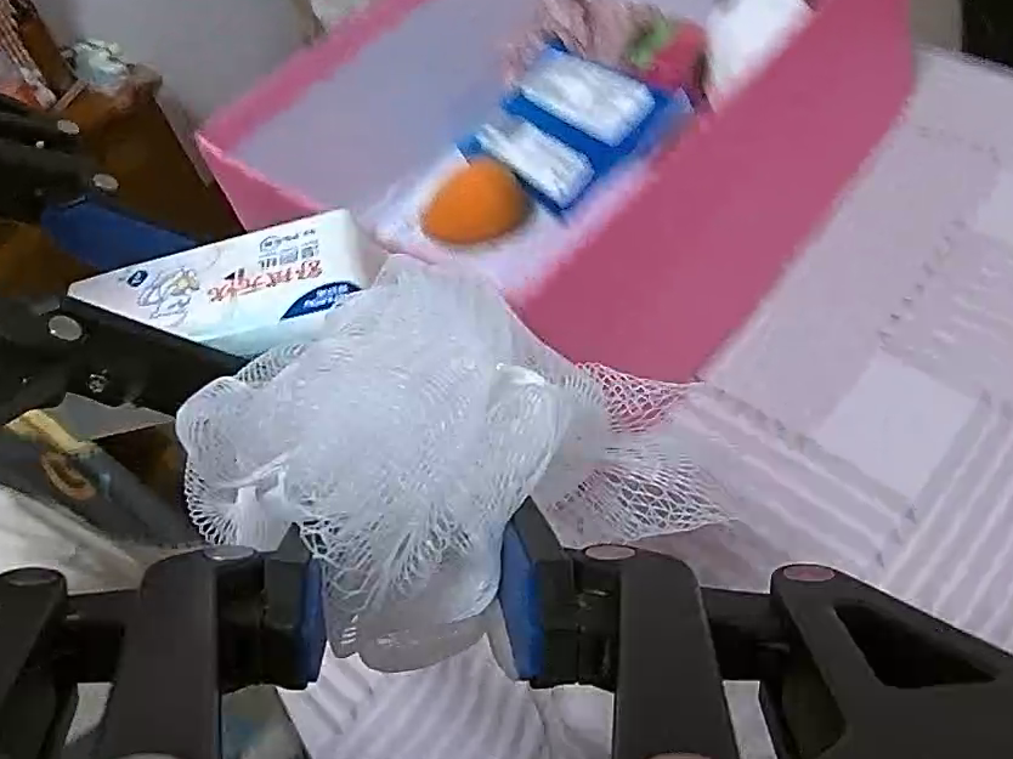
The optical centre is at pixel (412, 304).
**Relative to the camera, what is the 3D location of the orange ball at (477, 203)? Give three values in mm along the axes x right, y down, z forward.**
31, -54, 427

